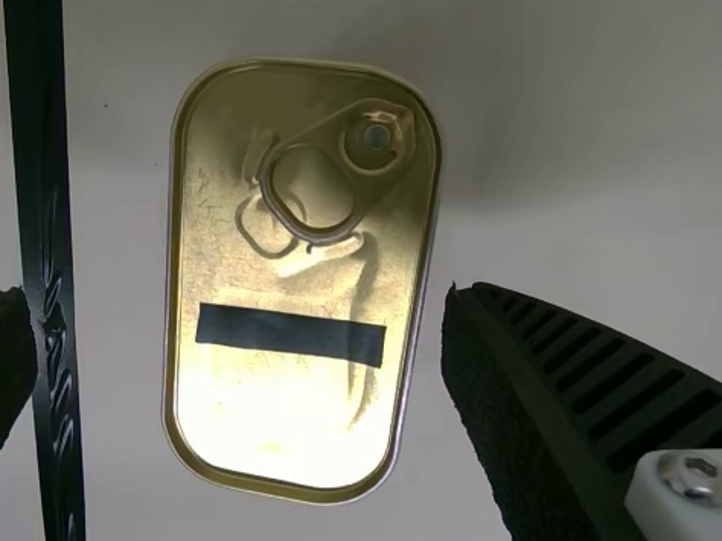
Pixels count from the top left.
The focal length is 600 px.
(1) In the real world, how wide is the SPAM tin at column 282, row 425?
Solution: 5.7 cm
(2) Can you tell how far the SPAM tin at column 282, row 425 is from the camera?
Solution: 14.2 cm
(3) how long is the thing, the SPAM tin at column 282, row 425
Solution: 10.0 cm
